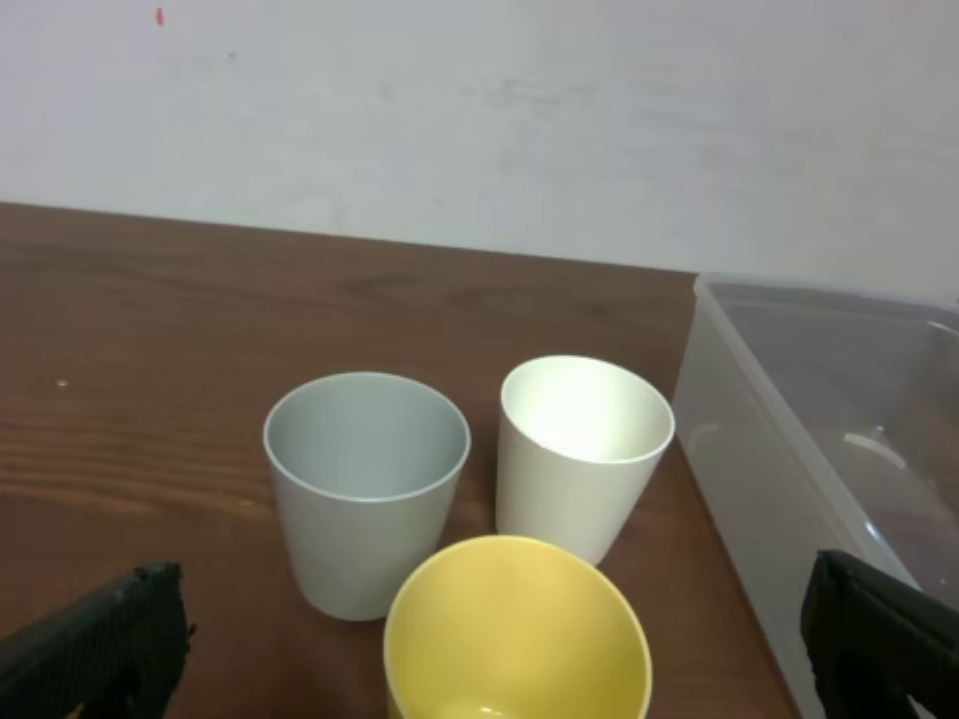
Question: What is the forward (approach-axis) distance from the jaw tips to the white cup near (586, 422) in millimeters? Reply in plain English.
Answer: The forward distance from the fingertips along the approach axis to the white cup near (586, 422) is 205 millimetres.

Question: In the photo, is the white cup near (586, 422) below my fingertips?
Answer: No.

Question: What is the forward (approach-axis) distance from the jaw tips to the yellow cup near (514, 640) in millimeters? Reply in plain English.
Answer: The forward distance from the fingertips along the approach axis to the yellow cup near (514, 640) is 90 millimetres.

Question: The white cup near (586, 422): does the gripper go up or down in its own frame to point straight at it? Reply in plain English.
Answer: In the gripper's own frame, pointing straight at the white cup near (586, 422) requires the gripper to move down.

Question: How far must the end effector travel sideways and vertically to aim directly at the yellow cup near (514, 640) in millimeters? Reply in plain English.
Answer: To point right at the yellow cup near (514, 640), I need to shift 12 millimetres right and 115 millimetres down.

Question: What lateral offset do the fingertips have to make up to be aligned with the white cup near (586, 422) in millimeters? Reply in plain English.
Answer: The left/right gap between the gripper fingers and the white cup near (586, 422) measures 51 millimetres right.

